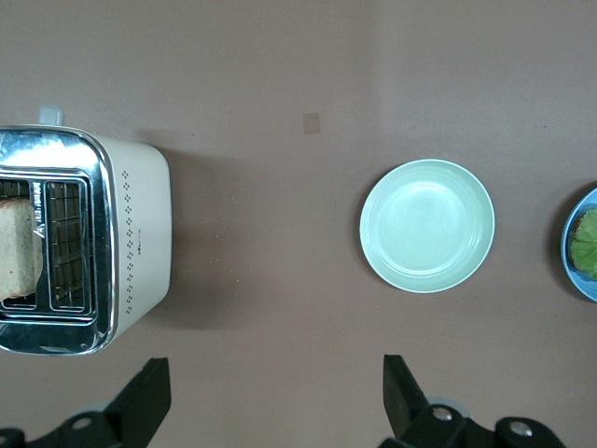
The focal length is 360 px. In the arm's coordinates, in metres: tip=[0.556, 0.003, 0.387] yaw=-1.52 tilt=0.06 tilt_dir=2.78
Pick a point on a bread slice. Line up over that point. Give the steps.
Bread slice: pixel (20, 243)
Where the gripper would land: (301, 231)
Error right in the picture ≈ -0.293 m
Error up in the picture ≈ 0.020 m (measured parallel to the ground, though from here the point appears below the landing spot)
Picture right, in the arm's axes = (cos(yaw), sin(yaw)) = (cos(-1.52), sin(-1.52)) = (0.051, -0.999)
Picture up, in the arm's axes = (-sin(yaw), cos(yaw)) = (0.999, 0.051)
Move = error right * picture right + error up * picture up = -0.293 * (0.051, -0.999) + 0.020 * (0.999, 0.051) = (0.005, 0.294) m
Target = tip + move = (0.556, 0.003) + (0.005, 0.294) = (0.561, 0.297) m
Length of the move = sqrt(0.005^2 + 0.294^2) = 0.294 m
Lined up already (within 0.02 m)? 0.294 >= 0.02, so no
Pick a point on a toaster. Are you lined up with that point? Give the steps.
Toaster: pixel (96, 190)
Where the gripper would land: (301, 231)
Error right in the picture ≈ -0.205 m
Error up in the picture ≈ 0.073 m
Picture right, in the arm's axes = (cos(yaw), sin(yaw)) = (cos(-1.52), sin(-1.52)) = (0.051, -0.999)
Picture up, in the arm's axes = (-sin(yaw), cos(yaw)) = (0.999, 0.051)
Move = error right * picture right + error up * picture up = -0.205 * (0.051, -0.999) + 0.073 * (0.999, 0.051) = (0.062, 0.209) m
Target = tip + move = (0.556, 0.003) + (0.062, 0.209) = (0.618, 0.212) m
Length of the move = sqrt(0.062^2 + 0.209^2) = 0.218 m
Lined up (within 0.02 m)? 0.218 >= 0.02, so no
